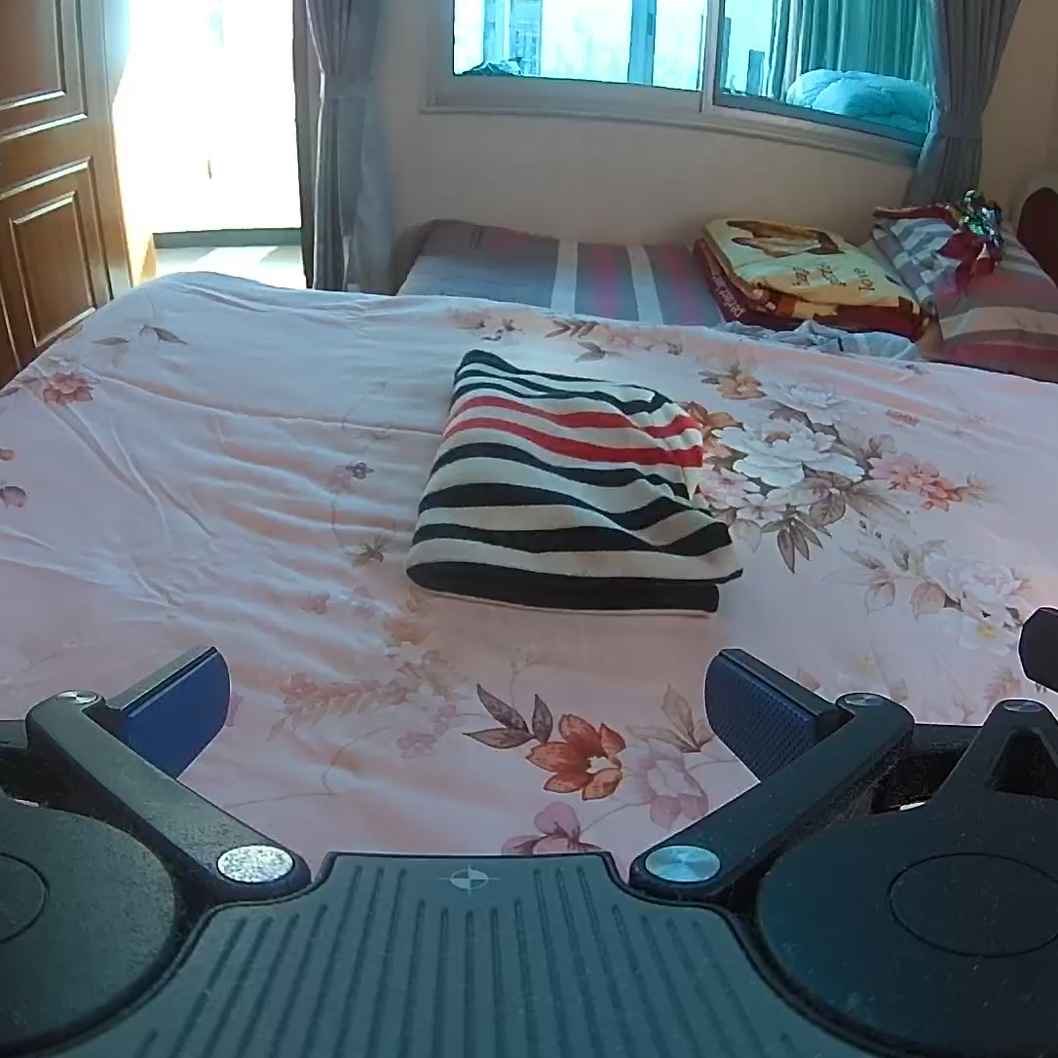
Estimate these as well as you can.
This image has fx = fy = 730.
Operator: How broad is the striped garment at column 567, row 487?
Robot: About 0.216 meters.
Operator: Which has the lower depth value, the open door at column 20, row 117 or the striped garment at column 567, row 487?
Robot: The striped garment.
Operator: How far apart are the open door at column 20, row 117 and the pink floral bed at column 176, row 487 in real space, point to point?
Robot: About 1.870 meters.
